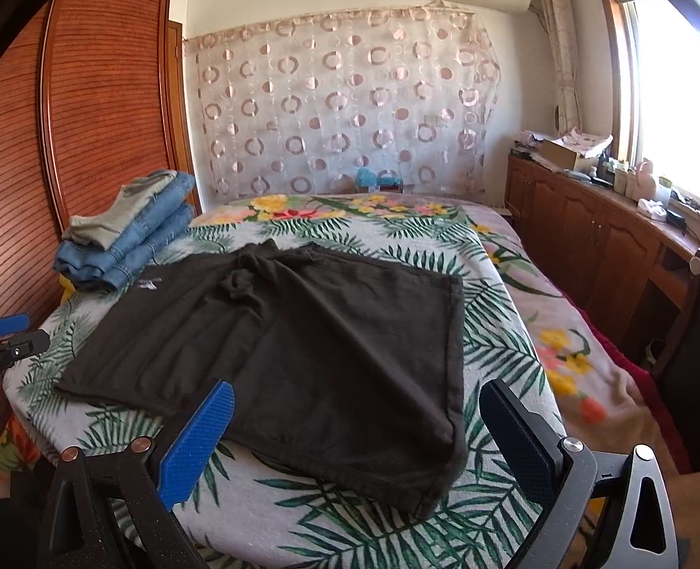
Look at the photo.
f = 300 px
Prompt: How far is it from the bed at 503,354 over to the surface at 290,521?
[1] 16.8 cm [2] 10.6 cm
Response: 2

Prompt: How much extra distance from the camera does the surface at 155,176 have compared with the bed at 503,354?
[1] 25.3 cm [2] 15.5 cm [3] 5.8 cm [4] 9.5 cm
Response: 2

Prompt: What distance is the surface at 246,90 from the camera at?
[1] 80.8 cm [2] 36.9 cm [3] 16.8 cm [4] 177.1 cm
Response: 4

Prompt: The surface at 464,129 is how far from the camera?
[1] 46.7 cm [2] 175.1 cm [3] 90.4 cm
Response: 2

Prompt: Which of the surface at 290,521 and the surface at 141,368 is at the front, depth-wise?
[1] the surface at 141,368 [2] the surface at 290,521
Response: 2

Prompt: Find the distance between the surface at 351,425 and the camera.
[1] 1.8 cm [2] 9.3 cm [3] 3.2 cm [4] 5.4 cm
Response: 2

